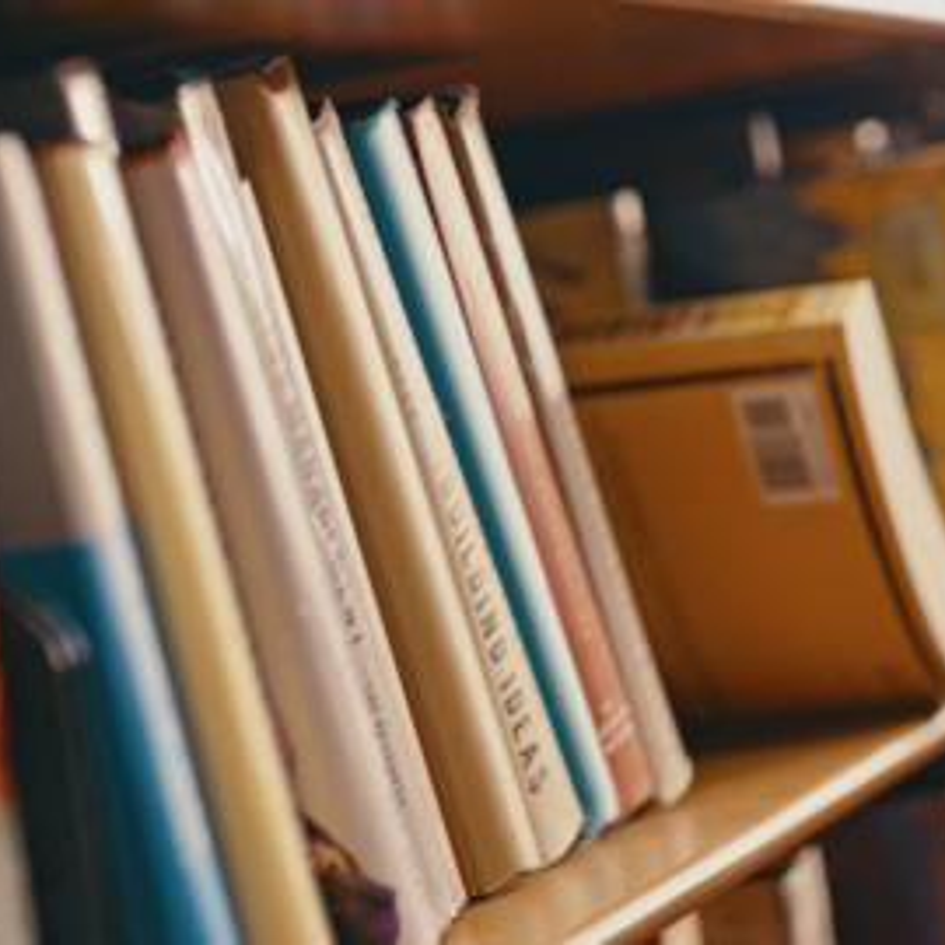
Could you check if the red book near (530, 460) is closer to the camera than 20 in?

No.

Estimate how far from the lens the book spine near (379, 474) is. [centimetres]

104.2 cm.

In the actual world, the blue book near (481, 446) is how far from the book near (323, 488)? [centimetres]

9.9 cm.

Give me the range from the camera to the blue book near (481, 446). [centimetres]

109.4 cm.

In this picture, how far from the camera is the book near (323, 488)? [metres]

1.007 m.

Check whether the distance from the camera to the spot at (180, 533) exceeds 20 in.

Yes.

